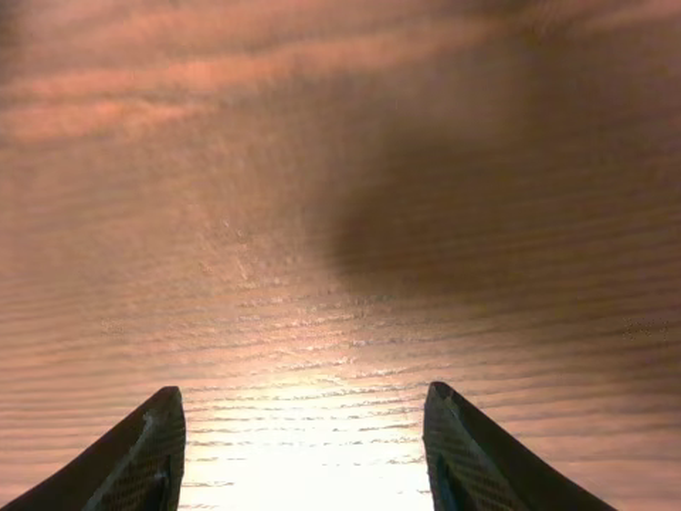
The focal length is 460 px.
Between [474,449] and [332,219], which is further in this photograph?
[332,219]

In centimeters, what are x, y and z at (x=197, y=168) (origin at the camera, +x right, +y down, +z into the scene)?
(-5.9, -3.6, 18.6)

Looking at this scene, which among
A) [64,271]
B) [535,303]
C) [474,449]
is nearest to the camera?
[474,449]

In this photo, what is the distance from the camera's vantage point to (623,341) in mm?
164

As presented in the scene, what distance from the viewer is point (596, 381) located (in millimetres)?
164

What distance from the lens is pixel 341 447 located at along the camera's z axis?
17.1 centimetres

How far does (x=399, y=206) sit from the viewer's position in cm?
17.6

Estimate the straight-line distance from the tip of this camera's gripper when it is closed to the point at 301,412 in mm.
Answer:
83

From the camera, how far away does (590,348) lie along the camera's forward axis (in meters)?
0.17

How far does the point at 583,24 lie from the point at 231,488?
0.711 feet

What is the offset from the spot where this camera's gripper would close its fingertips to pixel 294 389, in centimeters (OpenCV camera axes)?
(-0.9, 1.7, 8.0)

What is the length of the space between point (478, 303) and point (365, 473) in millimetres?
74

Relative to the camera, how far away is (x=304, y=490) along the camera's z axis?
0.561 feet

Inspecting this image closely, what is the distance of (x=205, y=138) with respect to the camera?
0.19 meters

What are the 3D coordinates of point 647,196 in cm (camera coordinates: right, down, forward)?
(10.5, -2.0, 16.6)

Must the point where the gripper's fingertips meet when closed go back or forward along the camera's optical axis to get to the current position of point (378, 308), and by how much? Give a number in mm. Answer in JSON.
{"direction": "forward", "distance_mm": 79}

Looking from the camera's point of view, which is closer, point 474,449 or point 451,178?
point 474,449

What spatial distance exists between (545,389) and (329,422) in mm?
77

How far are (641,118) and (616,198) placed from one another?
0.03m

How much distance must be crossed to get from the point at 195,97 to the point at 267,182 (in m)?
0.05

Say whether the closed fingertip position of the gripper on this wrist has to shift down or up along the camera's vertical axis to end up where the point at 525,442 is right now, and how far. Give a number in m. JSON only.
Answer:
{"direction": "down", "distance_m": 0.030}

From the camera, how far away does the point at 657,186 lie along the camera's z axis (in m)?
0.17

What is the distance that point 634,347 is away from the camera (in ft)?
0.54

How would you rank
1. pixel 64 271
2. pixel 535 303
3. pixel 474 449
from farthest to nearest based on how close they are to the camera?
pixel 64 271
pixel 535 303
pixel 474 449

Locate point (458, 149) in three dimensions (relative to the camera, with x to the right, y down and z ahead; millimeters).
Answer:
(43, -39, 175)

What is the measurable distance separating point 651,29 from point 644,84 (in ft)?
0.07

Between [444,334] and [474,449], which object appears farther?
[444,334]
